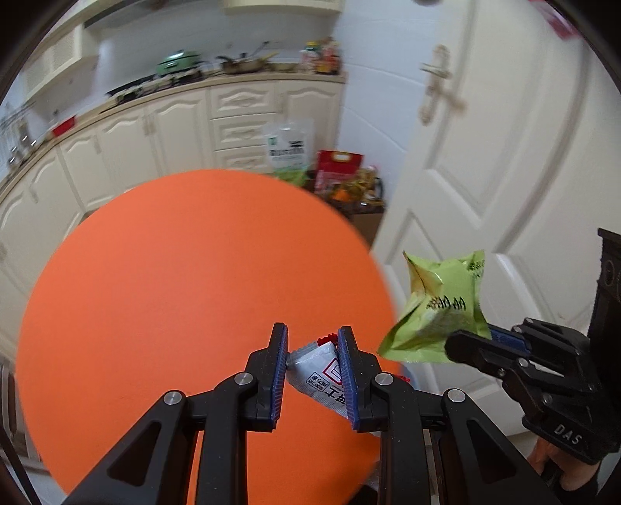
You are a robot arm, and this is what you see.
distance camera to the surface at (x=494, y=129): 311mm.
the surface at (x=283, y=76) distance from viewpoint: 1154mm.
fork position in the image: Fork not visible.
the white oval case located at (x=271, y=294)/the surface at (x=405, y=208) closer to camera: No white oval case visible.
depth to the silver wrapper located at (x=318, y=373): 106mm.
